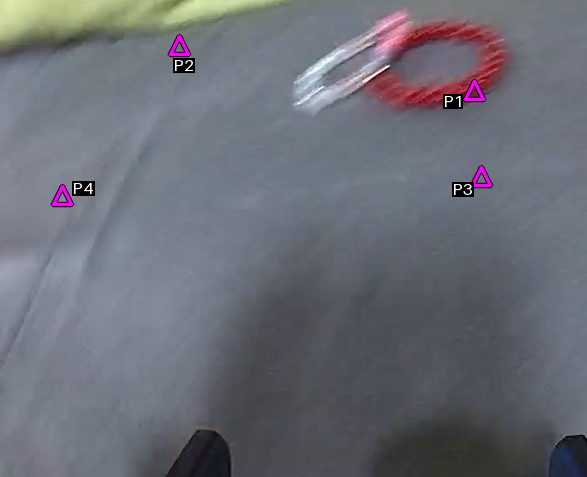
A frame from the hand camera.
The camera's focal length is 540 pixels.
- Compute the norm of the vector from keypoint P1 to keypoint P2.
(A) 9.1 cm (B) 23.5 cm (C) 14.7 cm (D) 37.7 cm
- (B)
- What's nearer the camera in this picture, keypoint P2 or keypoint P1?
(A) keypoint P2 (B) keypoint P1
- (B)
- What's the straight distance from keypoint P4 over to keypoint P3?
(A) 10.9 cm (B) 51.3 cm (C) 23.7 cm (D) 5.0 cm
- (C)
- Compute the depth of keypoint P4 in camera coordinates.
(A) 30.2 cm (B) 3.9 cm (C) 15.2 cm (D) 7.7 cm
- (A)
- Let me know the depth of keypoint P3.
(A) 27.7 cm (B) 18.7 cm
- (B)
